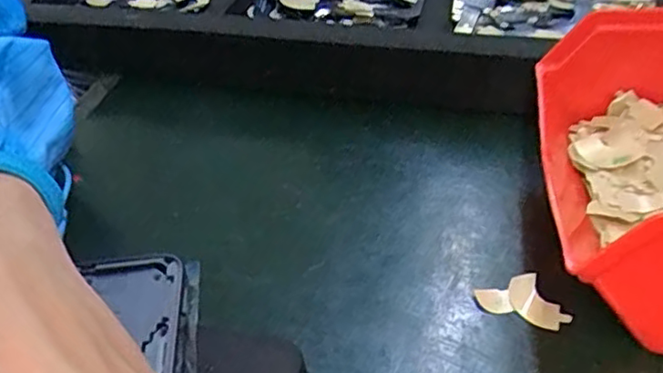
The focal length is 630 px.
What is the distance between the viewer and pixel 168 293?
0.649ft

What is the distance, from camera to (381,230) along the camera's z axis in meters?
0.25

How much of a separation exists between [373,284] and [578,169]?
3.54 inches

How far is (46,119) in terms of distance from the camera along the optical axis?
243 millimetres

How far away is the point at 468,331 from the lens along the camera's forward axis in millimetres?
215

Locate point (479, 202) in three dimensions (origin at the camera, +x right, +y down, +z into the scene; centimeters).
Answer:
(6.1, 0.6, 26.0)

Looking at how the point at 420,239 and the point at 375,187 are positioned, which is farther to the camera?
the point at 375,187

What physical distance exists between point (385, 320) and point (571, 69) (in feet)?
0.41

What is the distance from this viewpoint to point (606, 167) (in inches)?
9.17

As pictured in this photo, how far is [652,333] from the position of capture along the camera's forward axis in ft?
0.64

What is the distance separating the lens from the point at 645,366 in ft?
0.66

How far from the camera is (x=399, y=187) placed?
0.27 metres

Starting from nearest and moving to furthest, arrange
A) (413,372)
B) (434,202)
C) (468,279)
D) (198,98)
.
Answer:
(413,372)
(468,279)
(434,202)
(198,98)

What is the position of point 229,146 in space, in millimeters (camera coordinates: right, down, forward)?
(-53, -21, 327)

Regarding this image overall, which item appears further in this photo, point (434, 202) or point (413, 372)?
point (434, 202)

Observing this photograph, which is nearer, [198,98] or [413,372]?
[413,372]

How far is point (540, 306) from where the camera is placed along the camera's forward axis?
21.8 cm

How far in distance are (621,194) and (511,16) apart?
14.4 cm

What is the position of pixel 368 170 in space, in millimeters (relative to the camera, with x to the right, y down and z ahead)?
(17, -7, 283)

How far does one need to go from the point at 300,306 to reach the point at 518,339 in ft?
0.25

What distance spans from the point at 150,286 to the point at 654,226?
147 millimetres

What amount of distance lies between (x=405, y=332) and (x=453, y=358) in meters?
0.02

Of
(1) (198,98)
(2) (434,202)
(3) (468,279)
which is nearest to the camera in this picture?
(3) (468,279)
